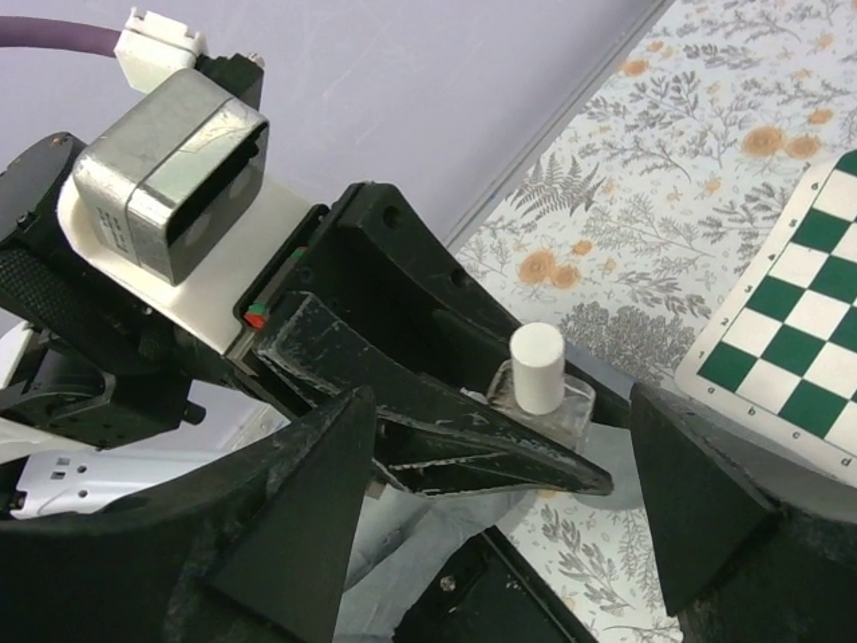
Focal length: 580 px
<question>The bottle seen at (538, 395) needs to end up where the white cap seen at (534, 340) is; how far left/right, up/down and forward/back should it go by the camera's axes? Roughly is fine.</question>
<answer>left 2 millimetres / up 17 millimetres / back 10 millimetres</answer>
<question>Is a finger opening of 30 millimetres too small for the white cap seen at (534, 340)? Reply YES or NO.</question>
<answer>NO</answer>
